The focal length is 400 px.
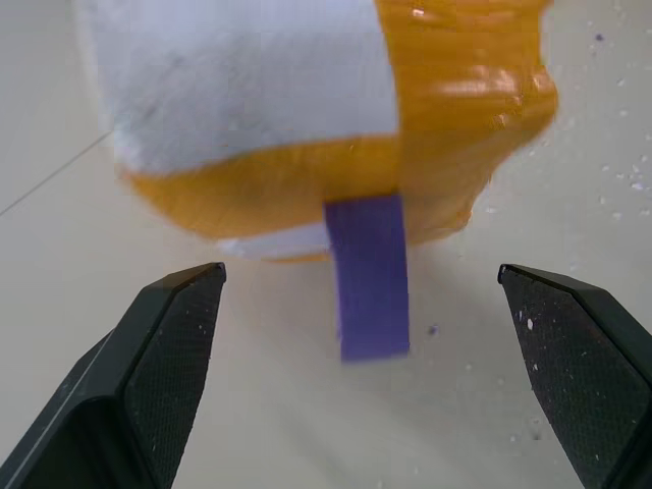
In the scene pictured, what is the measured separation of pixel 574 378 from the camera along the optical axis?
75 millimetres

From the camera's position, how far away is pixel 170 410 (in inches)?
2.77

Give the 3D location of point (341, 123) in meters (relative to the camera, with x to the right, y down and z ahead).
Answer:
(0.003, -0.025, 0.081)

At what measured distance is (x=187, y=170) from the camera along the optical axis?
0.283 ft

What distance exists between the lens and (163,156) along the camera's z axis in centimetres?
8.3

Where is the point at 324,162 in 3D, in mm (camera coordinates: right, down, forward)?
(0, -18, 88)

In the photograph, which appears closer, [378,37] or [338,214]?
[378,37]

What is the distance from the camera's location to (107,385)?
5.8 centimetres

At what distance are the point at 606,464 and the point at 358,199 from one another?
0.073 meters

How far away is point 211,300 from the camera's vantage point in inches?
3.70

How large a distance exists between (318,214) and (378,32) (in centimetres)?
4.9

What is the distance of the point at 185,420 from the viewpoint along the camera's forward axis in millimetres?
77

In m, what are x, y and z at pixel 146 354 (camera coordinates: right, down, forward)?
(-0.029, 0.017, 0.064)

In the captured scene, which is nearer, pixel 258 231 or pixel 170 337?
pixel 170 337

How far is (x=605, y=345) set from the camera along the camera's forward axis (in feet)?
0.219

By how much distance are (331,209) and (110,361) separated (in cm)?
6.2

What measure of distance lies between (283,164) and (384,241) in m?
0.036

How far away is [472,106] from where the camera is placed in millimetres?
86

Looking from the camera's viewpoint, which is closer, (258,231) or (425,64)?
(425,64)

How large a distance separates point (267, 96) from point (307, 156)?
0.015 metres
